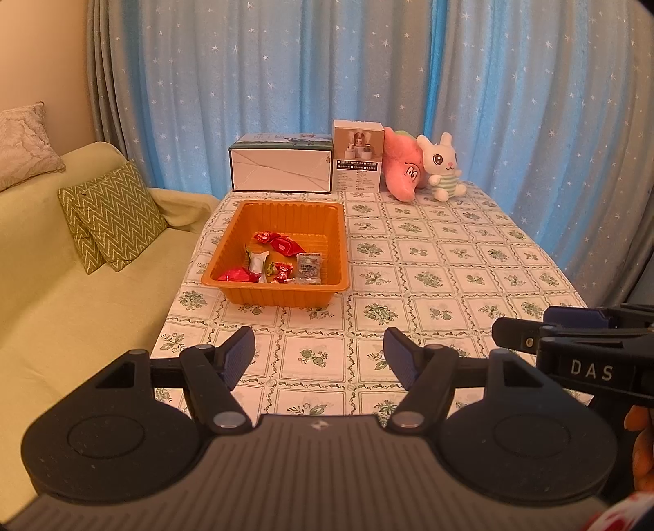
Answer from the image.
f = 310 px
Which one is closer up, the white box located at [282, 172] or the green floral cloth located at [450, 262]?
the green floral cloth
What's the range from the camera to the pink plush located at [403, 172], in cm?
79.1 cm
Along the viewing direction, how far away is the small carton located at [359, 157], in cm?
77.9 cm
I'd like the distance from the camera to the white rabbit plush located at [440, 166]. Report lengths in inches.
29.7 in
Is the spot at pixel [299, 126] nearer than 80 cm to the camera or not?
no
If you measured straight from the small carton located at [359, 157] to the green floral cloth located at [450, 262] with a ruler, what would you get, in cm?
37.5 cm
